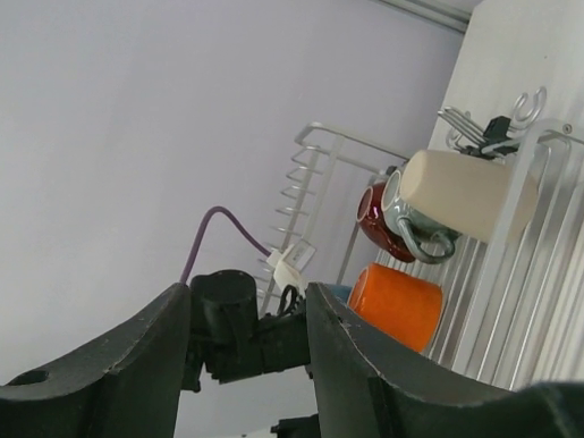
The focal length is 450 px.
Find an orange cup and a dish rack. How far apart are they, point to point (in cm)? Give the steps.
Orange cup: pixel (400, 303), depth ~ 48.1 cm
Dish rack: pixel (516, 320), depth ~ 44.3 cm
Gap in the image plane ~ 10.6 cm
Depth gap = 48.1 - 44.3 = 3.8 cm
Distance = sqrt(gap in the image plane**2 + depth gap**2) = sqrt(10.6**2 + 3.8**2) = 11.3 cm
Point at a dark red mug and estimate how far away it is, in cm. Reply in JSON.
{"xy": [370, 218], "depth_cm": 61.1}
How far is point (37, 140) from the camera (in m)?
0.825
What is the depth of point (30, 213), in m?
0.828
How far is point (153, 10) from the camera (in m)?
0.832
